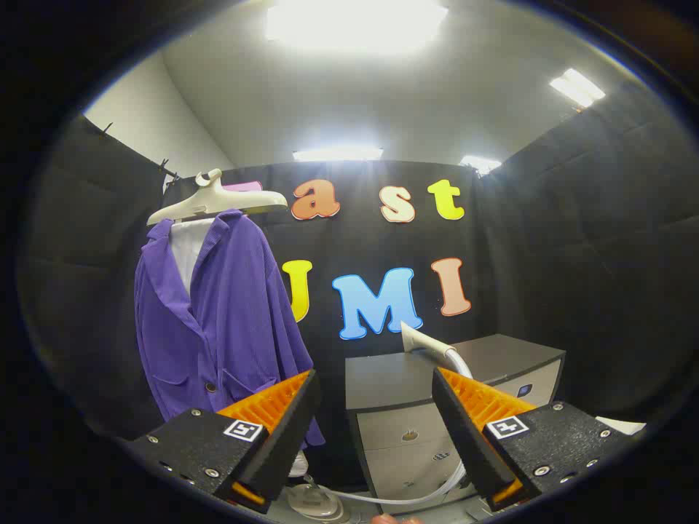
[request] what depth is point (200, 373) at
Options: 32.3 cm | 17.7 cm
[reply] 32.3 cm
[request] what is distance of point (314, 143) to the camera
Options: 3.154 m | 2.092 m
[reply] 3.154 m
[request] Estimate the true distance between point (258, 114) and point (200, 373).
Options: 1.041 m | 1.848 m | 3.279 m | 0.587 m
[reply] 3.279 m
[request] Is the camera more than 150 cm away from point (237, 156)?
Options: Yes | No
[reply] Yes
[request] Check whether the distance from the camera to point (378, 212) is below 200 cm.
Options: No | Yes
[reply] Yes
